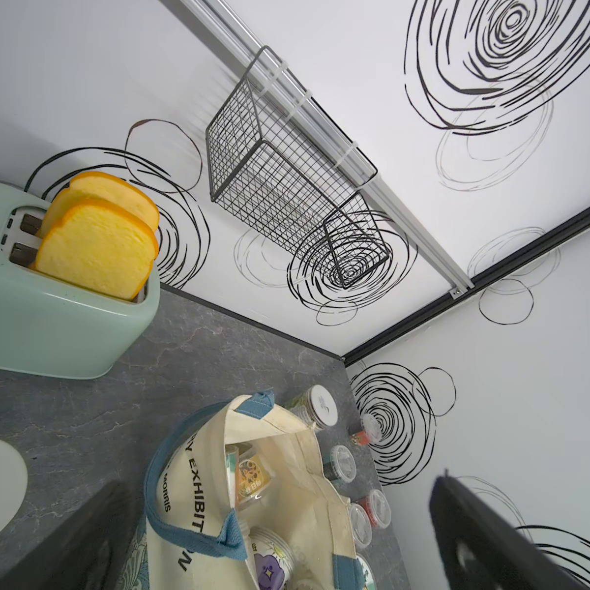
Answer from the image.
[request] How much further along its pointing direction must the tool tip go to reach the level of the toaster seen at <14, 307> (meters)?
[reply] 0.227 meters.
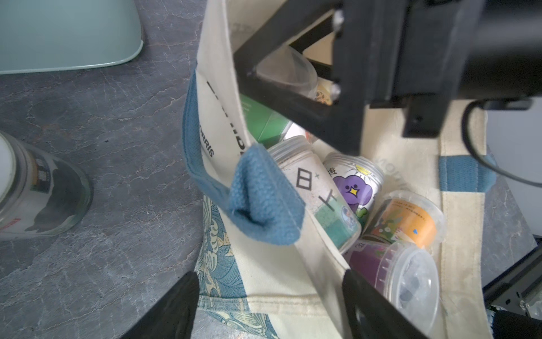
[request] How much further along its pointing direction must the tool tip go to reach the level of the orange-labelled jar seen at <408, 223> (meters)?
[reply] 0.088 meters.
